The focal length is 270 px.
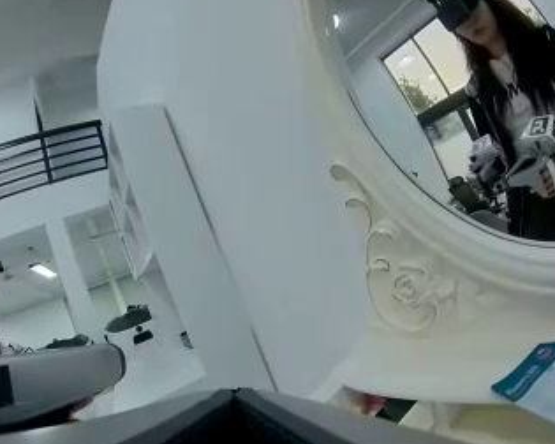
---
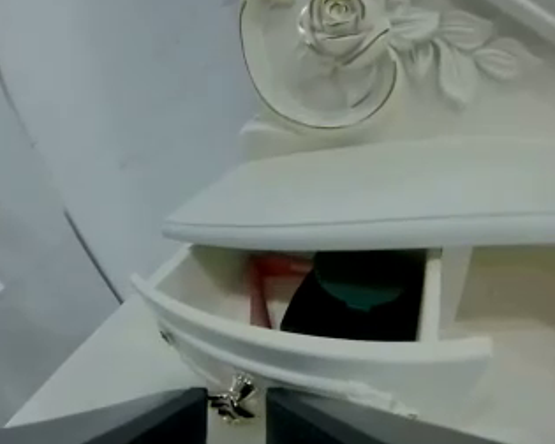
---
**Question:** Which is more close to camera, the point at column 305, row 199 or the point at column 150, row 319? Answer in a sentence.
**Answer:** The point at column 305, row 199 is nearer.

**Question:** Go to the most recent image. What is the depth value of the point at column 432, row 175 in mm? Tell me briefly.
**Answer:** Looks like 138 mm.

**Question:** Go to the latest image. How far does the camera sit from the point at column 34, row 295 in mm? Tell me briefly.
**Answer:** Maybe 492 mm.

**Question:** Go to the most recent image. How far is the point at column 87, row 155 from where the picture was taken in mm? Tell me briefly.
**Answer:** Roughly 440 mm.

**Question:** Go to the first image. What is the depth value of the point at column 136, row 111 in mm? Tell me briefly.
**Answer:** About 1038 mm from the camera.

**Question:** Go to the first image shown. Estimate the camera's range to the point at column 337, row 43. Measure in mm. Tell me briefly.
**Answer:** Approximately 404 mm.

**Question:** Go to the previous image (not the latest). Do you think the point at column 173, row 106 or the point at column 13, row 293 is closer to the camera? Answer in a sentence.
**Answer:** That's the point at column 173, row 106.

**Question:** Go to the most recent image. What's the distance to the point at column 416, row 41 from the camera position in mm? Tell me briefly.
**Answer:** 163 mm from the camera.

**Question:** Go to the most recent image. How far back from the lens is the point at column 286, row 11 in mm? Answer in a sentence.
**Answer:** It's about 178 mm away.

